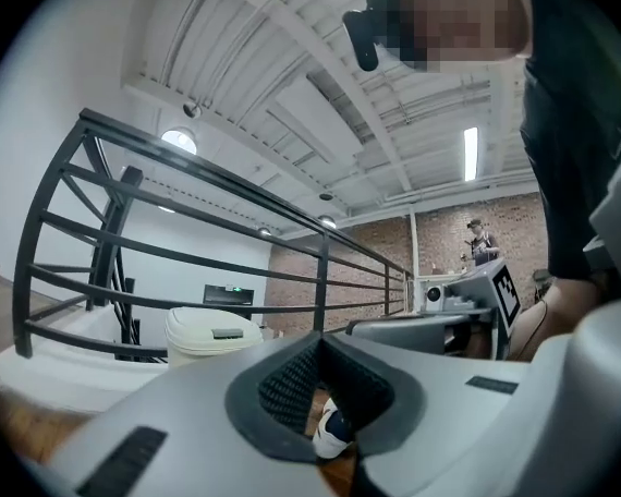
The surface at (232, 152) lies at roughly 3.2 m from the camera.
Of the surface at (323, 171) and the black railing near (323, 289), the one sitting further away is the surface at (323, 171).
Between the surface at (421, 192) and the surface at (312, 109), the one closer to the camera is the surface at (312, 109).
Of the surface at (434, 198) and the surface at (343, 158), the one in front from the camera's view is the surface at (343, 158).
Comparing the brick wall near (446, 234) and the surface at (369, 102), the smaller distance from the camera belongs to the surface at (369, 102).
